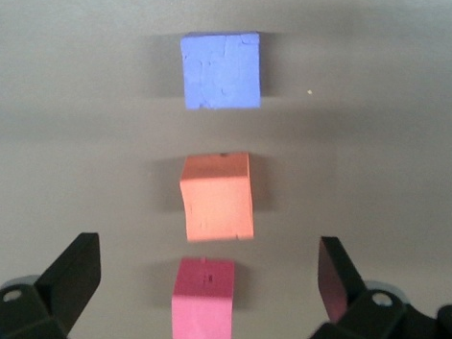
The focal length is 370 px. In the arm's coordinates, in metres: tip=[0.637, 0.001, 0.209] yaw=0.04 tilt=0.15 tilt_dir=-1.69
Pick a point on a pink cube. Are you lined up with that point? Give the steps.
Pink cube: pixel (202, 306)
Spot straight below the gripper: (228, 128)
Offset right in the image ≈ -0.028 m
Offset up in the image ≈ -0.166 m
Image right, in the arm's axes = (cos(yaw), sin(yaw)) = (cos(0.04), sin(0.04)) = (0.999, 0.040)
Image up, in the arm's axes = (-sin(yaw), cos(yaw)) = (-0.040, 0.999)
Move = offset right × image right + offset up × image up = -0.028 × (0.999, 0.040) + (-0.166) × (-0.040, 0.999) = (-0.021, -0.167) m
Target = tip + move = (0.637, 0.001) + (-0.021, -0.167) = (0.616, -0.166) m
Distance to move = √((-0.021)² + (-0.167)²) = 0.168 m
Lined up (within 0.02 m)? 0.168 ≥ 0.02, so no
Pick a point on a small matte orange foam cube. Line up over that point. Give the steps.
Small matte orange foam cube: pixel (216, 188)
Spot straight below the gripper: (228, 128)
Offset right in the image ≈ -0.008 m
Offset up in the image ≈ -0.037 m
Image right, in the arm's axes = (cos(yaw), sin(yaw)) = (cos(0.04), sin(0.04)) = (0.999, 0.040)
Image up, in the arm's axes = (-sin(yaw), cos(yaw)) = (-0.040, 0.999)
Move = offset right × image right + offset up × image up = -0.008 × (0.999, 0.040) + (-0.037) × (-0.040, 0.999) = (-0.007, -0.037) m
Target = tip + move = (0.637, 0.001) + (-0.007, -0.037) = (0.630, -0.036) m
Distance to move = √((-0.007)² + (-0.037)²) = 0.038 m
Already lined up (within 0.02 m)? 0.038 ≥ 0.02, so no
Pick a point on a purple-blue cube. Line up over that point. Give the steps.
Purple-blue cube: pixel (221, 61)
Spot straight below the gripper: (228, 128)
Offset right in the image ≈ -0.002 m
Offset up in the image ≈ 0.071 m
Image right, in the arm's axes = (cos(yaw), sin(yaw)) = (cos(0.04), sin(0.04)) = (0.999, 0.040)
Image up, in the arm's axes = (-sin(yaw), cos(yaw)) = (-0.040, 0.999)
Move = offset right × image right + offset up × image up = -0.002 × (0.999, 0.040) + 0.071 × (-0.040, 0.999) = (-0.005, 0.071) m
Target = tip + move = (0.637, 0.001) + (-0.005, 0.071) = (0.632, 0.072) m
Distance to move = √((-0.005)² + 0.071²) = 0.071 m
Already lined up (within 0.02 m)? 0.071 ≥ 0.02, so no
